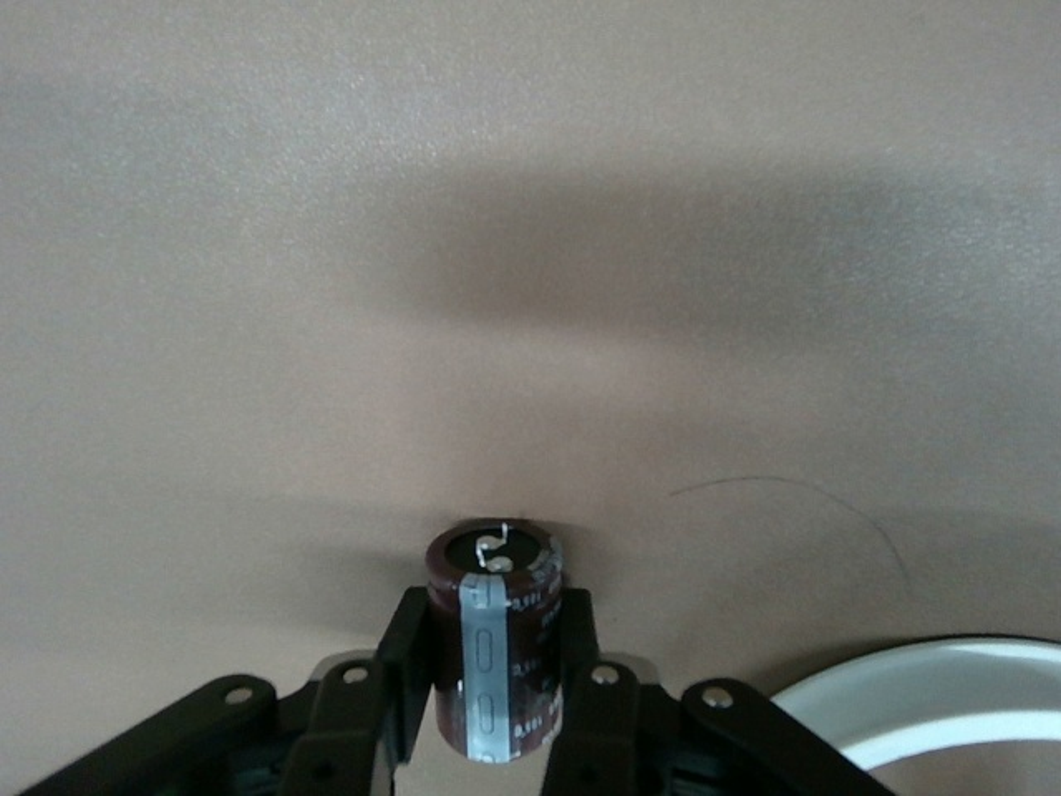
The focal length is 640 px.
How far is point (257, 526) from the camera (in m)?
0.161
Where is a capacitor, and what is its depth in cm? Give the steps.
Location: (494, 571)
Opposite edges: (494, 519), (494, 762)
Apparent size = 762 - 519 = 243 px
Physical size: about 5.3 cm
Distance from the camera = focal length * physical size / apparent size = 640 * 5.3 / 243 = 14.0 cm
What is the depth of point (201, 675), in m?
0.175
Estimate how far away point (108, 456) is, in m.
0.156
